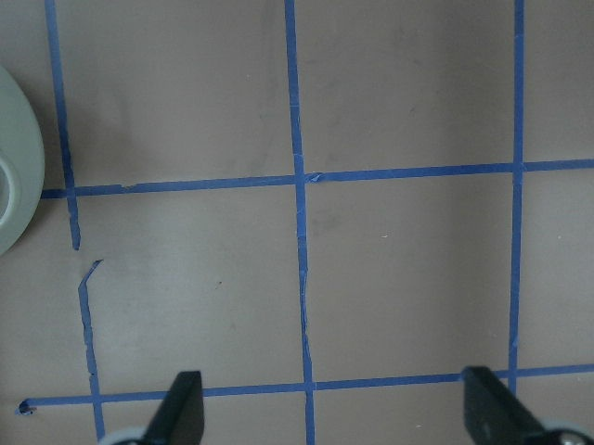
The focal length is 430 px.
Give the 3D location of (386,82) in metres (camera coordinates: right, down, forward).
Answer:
(0.092, -0.147, 0.449)

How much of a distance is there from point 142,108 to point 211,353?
278 millimetres

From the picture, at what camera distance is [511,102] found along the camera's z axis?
0.455 metres

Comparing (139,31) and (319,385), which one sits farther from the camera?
(319,385)

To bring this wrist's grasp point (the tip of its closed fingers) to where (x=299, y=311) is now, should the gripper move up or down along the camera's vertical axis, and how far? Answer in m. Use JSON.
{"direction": "down", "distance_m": 0.040}

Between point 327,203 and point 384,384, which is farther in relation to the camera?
point 384,384

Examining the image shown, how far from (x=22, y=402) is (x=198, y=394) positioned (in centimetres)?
47.4

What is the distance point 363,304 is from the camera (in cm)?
48.4

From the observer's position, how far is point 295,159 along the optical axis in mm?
460

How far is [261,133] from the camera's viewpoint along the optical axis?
0.455m

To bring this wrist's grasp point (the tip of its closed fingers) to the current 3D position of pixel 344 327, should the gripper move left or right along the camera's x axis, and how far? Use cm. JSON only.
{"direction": "right", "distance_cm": 4.0}

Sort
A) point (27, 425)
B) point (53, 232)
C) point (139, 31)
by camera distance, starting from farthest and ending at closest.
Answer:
point (27, 425)
point (53, 232)
point (139, 31)

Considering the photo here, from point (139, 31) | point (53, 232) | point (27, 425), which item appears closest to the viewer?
point (139, 31)

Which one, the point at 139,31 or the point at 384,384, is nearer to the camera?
the point at 139,31

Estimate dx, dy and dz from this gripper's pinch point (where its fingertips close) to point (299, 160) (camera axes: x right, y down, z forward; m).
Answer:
(-0.011, -0.125, 0.299)

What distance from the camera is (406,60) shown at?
44.6 centimetres

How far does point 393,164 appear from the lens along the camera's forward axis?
46.2 centimetres

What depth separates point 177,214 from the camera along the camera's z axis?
18.33 inches

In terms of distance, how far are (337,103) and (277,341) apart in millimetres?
271

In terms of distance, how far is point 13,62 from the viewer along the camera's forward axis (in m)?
0.439

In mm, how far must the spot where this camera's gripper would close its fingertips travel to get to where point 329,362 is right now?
348

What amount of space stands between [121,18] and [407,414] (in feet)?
1.758

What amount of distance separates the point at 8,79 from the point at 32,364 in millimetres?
309

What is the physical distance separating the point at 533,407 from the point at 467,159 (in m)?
0.305

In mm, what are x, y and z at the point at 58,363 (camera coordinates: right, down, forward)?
(-271, 159, 486)

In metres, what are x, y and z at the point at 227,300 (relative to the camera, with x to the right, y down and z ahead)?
(-0.078, 0.086, 0.480)

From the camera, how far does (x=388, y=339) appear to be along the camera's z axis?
0.491m
